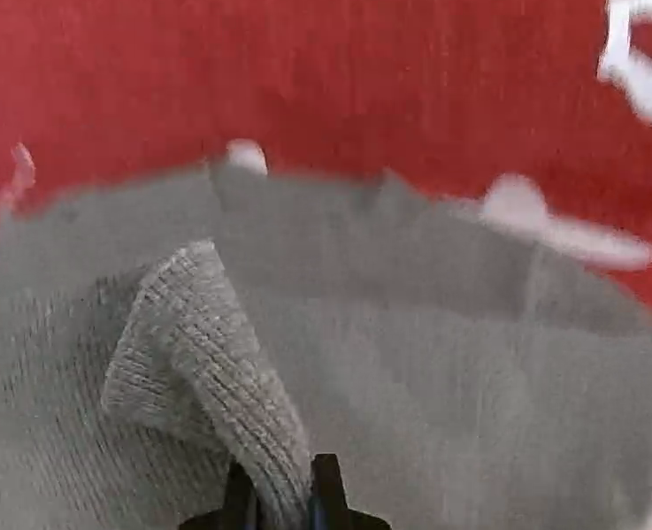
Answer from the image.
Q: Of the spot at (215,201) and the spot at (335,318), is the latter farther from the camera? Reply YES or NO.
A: NO.
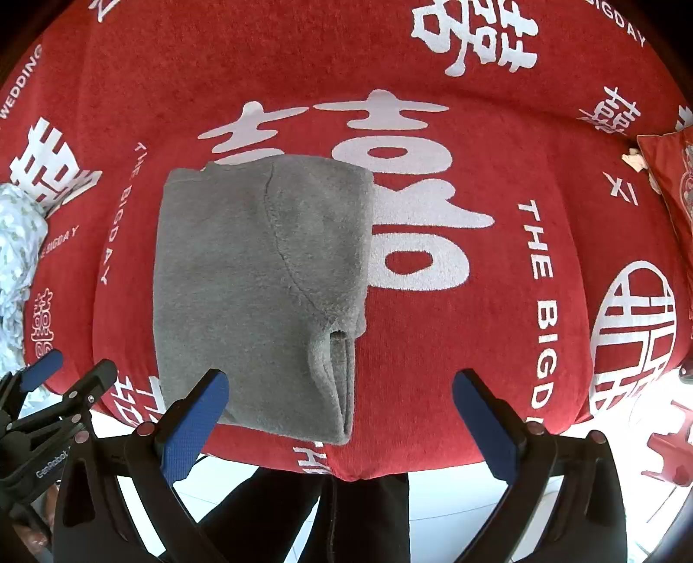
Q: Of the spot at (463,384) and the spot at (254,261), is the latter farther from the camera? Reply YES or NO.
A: YES.
